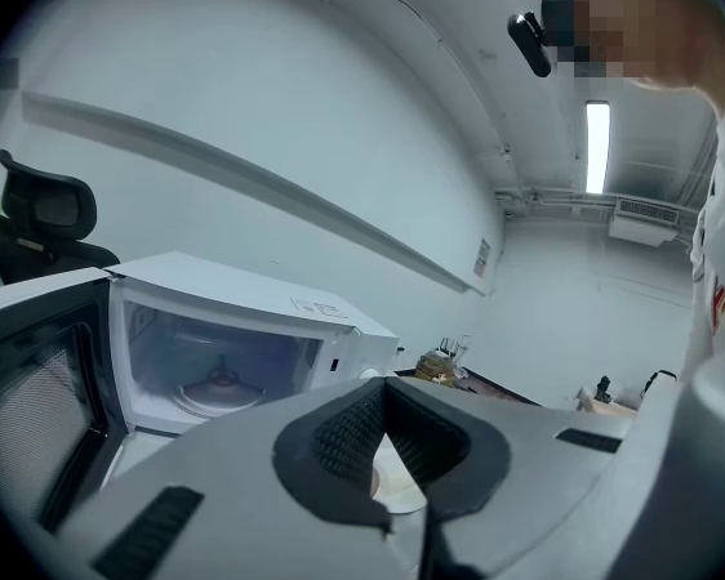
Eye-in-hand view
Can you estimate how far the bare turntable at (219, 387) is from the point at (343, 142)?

4.8 ft.

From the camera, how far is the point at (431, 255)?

6.2 ft.

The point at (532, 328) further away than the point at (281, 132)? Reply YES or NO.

YES.

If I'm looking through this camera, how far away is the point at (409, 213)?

5.3 ft.

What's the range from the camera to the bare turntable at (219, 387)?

1.1 ft.

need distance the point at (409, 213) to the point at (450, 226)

2.3 ft.

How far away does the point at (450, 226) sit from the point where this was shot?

6.5 ft.

